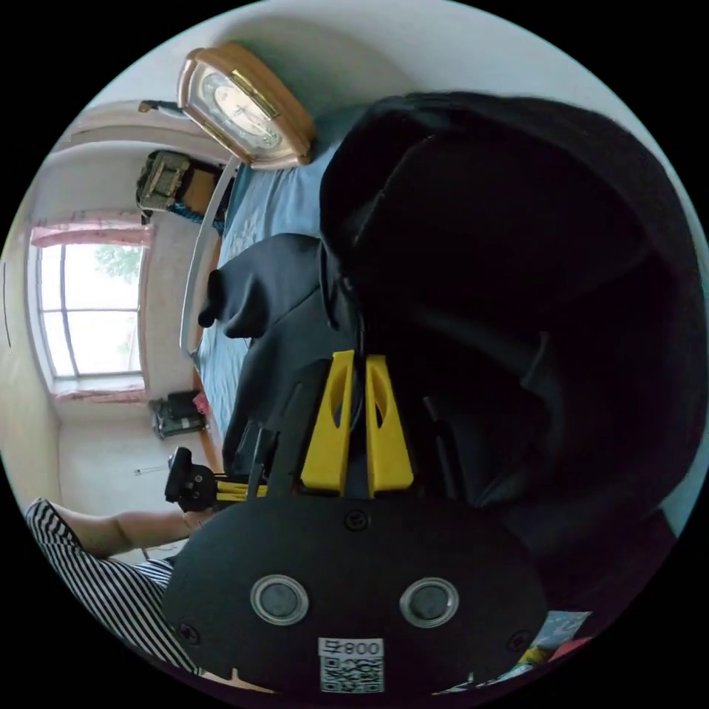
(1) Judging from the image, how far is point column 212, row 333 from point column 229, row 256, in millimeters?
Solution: 231 millimeters
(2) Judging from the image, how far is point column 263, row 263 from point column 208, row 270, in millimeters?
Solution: 2332 millimeters
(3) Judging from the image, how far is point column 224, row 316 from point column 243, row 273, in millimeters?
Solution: 141 millimeters
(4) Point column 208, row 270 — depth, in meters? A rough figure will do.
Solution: 1.92 meters
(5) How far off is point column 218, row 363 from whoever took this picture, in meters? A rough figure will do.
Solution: 0.51 meters
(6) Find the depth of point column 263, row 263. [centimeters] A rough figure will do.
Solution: 32 centimeters
